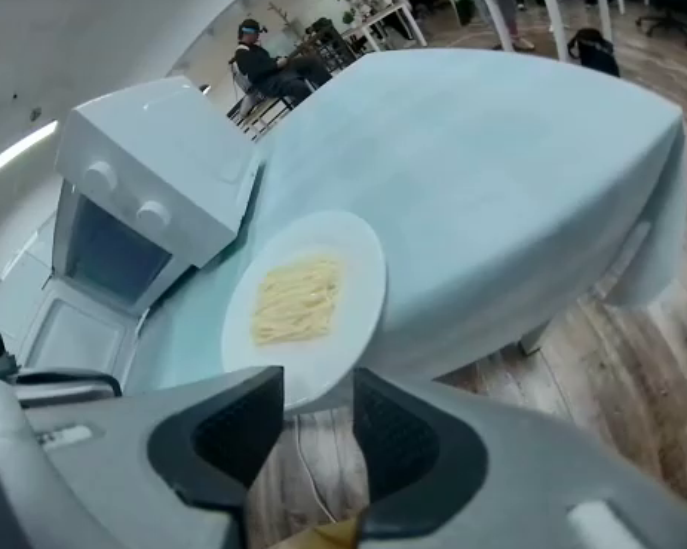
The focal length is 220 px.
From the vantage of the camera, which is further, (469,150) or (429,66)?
(429,66)

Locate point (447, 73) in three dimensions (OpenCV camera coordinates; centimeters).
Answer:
(12.0, -21.3, 17.9)

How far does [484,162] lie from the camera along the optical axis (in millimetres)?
111

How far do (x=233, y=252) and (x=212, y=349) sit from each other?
0.431ft

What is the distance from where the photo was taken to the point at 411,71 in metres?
0.232

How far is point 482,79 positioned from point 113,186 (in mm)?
390

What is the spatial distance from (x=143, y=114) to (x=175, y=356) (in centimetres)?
31.2

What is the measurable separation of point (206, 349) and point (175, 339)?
103 mm

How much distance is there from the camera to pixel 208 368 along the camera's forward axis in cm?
18.6

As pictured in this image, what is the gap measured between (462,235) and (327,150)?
0.696 feet

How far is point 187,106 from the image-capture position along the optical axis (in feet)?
0.836

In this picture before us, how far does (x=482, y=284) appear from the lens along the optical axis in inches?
3.81

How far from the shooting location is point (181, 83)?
260 millimetres

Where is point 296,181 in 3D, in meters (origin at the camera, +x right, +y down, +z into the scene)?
(-0.058, -0.117, 0.261)

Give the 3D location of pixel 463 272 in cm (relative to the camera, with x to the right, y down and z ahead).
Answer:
(5.5, 0.0, 9.8)

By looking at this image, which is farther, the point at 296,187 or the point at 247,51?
the point at 247,51

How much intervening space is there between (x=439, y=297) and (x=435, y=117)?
153 millimetres

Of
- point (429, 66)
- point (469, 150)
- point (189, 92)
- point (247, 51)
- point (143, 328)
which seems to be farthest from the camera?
point (247, 51)

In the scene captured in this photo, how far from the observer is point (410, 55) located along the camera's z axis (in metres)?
0.272

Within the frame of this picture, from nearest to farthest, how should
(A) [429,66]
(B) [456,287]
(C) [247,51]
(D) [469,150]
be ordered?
(B) [456,287]
(D) [469,150]
(A) [429,66]
(C) [247,51]

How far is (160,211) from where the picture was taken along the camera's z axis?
0.196 meters

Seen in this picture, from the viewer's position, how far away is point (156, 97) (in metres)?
0.197

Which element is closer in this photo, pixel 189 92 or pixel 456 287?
pixel 456 287
